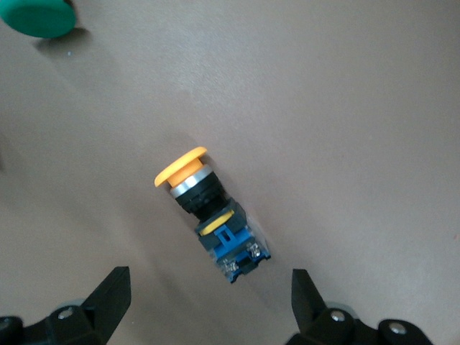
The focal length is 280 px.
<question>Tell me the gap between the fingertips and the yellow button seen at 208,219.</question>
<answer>3.4 centimetres</answer>
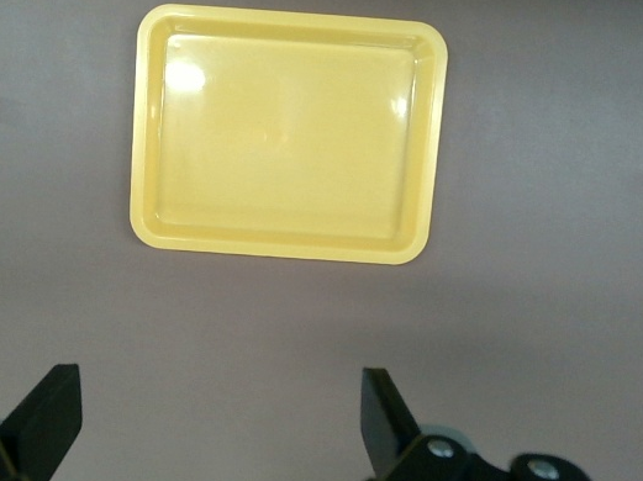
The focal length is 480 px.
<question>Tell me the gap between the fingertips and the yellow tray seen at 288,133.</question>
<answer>41.2 centimetres</answer>
